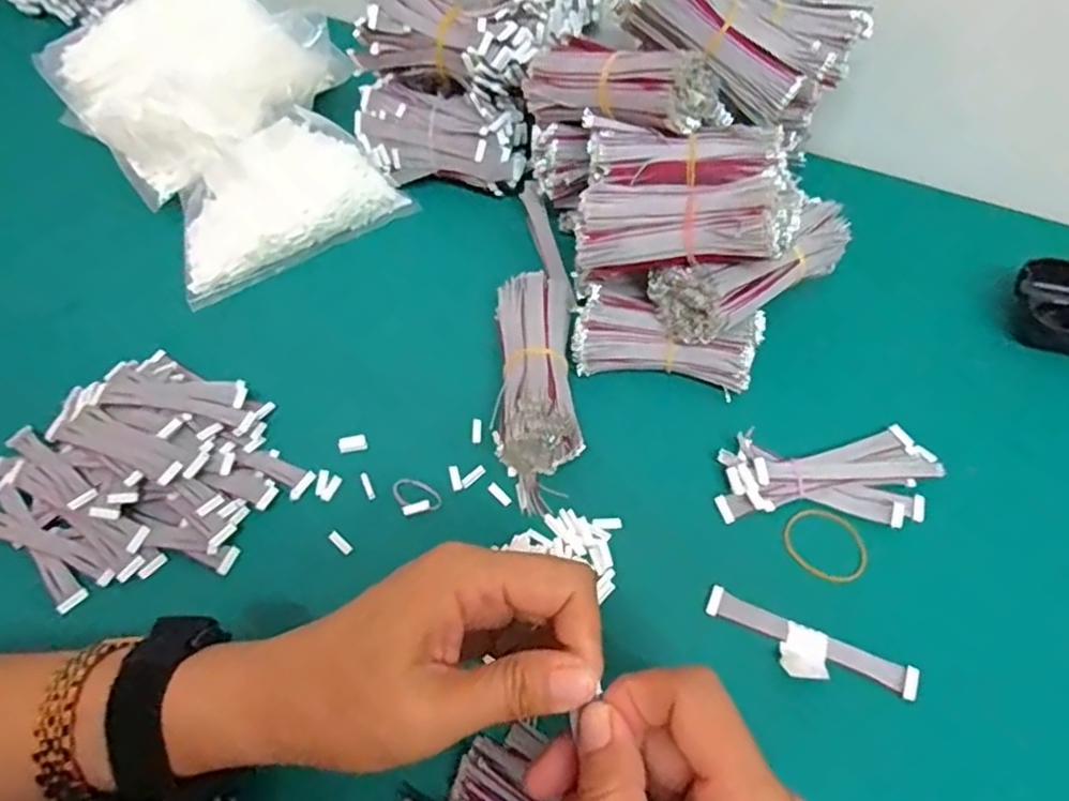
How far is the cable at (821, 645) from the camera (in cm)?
29.9
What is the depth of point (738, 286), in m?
0.335
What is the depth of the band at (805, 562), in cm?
32.8
